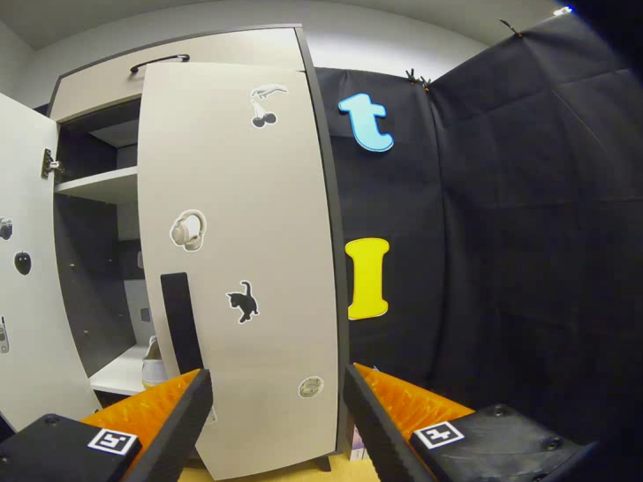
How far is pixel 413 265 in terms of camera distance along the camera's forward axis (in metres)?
1.12

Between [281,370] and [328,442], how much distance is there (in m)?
0.25

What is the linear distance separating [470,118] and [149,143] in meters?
1.15

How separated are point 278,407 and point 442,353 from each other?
1.04 m

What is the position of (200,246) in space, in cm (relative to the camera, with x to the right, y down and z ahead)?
(-16.1, 0.9, 35.2)

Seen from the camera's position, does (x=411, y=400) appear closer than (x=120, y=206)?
Yes

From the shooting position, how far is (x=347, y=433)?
1.499ft

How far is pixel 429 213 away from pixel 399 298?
41.7cm

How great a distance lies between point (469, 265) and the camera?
3.472 ft

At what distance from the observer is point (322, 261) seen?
1.381ft

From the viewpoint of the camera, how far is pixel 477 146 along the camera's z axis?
0.95 metres

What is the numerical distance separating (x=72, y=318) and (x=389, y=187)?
110.7 cm

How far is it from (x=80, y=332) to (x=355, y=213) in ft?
3.10

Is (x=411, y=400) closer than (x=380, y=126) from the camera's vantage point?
Yes

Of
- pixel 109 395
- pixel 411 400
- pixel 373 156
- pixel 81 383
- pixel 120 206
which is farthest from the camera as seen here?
pixel 373 156

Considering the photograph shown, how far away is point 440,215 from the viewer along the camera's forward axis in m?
1.15

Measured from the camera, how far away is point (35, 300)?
26.1cm

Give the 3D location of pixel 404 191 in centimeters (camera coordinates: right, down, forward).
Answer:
(33.9, -22.5, 109.9)

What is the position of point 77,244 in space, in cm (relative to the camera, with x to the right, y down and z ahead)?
(-49.6, 0.8, 42.3)

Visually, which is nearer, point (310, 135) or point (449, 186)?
point (310, 135)

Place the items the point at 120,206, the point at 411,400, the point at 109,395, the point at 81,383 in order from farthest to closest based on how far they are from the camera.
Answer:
the point at 120,206 > the point at 109,395 > the point at 81,383 > the point at 411,400

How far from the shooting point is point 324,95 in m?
1.02

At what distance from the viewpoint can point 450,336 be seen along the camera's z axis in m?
1.14
